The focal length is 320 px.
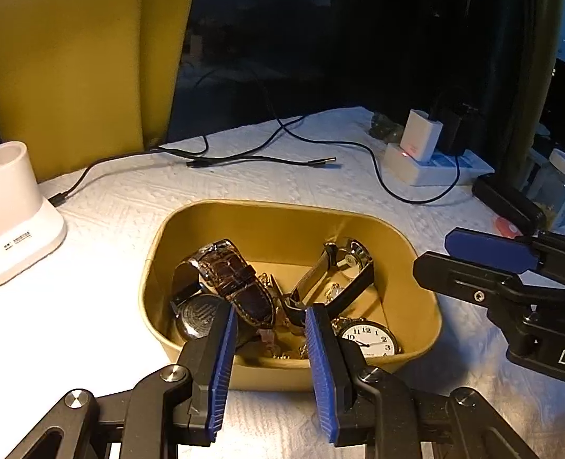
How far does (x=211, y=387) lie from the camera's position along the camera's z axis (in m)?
0.075

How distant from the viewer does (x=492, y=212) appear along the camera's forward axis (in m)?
0.380

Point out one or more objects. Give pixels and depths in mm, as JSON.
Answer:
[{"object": "black strap", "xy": [345, 263], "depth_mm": 233}, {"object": "white-faced pocket watch", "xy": [372, 340], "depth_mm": 185}, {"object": "brown leather-strap watch", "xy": [234, 273], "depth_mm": 153}, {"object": "gold tray", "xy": [423, 298], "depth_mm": 183}]

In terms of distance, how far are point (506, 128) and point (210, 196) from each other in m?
0.888

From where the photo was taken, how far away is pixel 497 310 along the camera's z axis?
0.109m

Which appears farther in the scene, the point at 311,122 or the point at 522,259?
the point at 311,122

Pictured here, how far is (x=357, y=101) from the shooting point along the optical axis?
650 mm

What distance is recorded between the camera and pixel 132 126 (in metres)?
0.330

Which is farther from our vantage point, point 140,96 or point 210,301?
point 140,96

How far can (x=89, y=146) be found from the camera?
1.005ft

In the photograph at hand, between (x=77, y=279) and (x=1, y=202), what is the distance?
101 millimetres

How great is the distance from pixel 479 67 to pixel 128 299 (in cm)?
101.0

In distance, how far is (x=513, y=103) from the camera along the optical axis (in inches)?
27.63

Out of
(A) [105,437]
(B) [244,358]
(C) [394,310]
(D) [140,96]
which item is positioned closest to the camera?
(A) [105,437]

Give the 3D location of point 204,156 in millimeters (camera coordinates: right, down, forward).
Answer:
(-92, -86, 371)

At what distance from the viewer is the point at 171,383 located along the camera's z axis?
0.073 meters

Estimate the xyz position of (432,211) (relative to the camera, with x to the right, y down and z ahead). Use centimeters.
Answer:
(17.9, -2.2, 35.6)

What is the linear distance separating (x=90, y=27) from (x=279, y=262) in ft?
0.904
